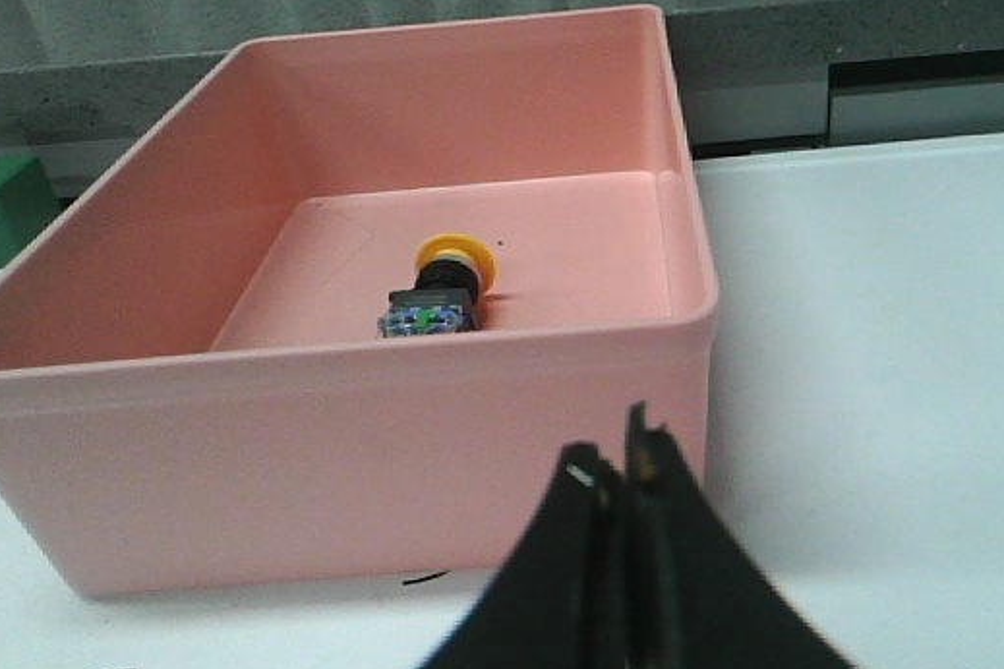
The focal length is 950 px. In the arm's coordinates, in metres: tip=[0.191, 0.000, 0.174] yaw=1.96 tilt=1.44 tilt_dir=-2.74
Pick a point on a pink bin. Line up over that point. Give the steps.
Pink bin: pixel (360, 451)
Spot straight below the gripper: below the picture
Error right in the picture ≈ -0.090 m
Error up in the picture ≈ 0.140 m
Picture right, in the arm's axes = (cos(yaw), sin(yaw)) = (cos(1.96), sin(1.96)) = (-0.379, 0.925)
Picture up, in the arm's axes = (-sin(yaw), cos(yaw)) = (-0.925, -0.379)
Move = error right * picture right + error up * picture up = -0.090 * (-0.379, 0.925) + 0.140 * (-0.925, -0.379) = (-0.095, -0.136) m
Target = tip + move = (0.191, 0.000) + (-0.095, -0.136) = (0.096, -0.136) m
Length of the move = sqrt((-0.095)^2 + (-0.136)^2) = 0.166 m
Lined up already (within 0.02 m)? 0.166 >= 0.02, so no
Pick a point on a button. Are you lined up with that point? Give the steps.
Button: pixel (440, 292)
Spot straight below the gripper: below the picture
Error right in the picture ≈ -0.090 m
Error up in the picture ≈ 0.268 m
Picture right, in the arm's axes = (cos(yaw), sin(yaw)) = (cos(1.96), sin(1.96)) = (-0.379, 0.925)
Picture up, in the arm's axes = (-sin(yaw), cos(yaw)) = (-0.925, -0.379)
Move = error right * picture right + error up * picture up = -0.090 * (-0.379, 0.925) + 0.268 * (-0.925, -0.379) = (-0.214, -0.185) m
Target = tip + move = (0.191, 0.000) + (-0.214, -0.185) = (-0.023, -0.185) m
Length of the move = sqrt((-0.214)^2 + (-0.185)^2) = 0.283 m
Lined up (within 0.02 m)? 0.283 >= 0.02, so no
